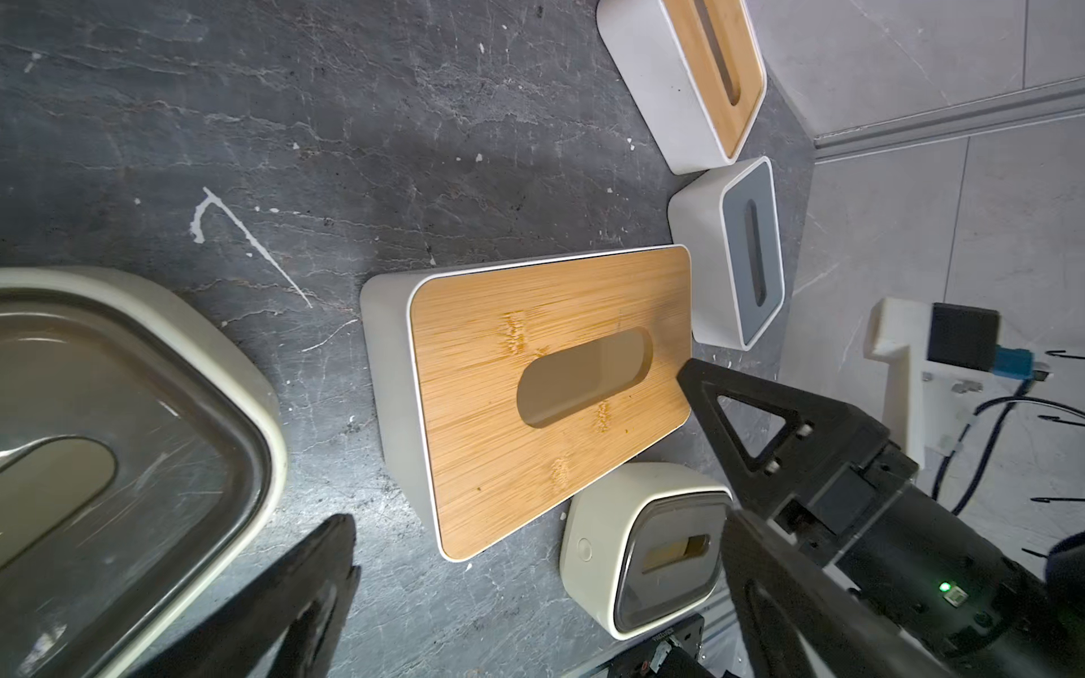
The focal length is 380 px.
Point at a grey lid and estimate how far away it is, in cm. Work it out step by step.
Pixel: (137, 462)
Edges: (135, 323), (135, 633)
Span in the image = 633 - 323 = 310 px
True span ≈ 10.2 cm
Distance = focal length * true span / span in the image = 380 * 10.2 / 310 = 12.5 cm
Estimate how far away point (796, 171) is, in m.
0.620
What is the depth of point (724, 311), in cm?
42.1
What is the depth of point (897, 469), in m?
0.171
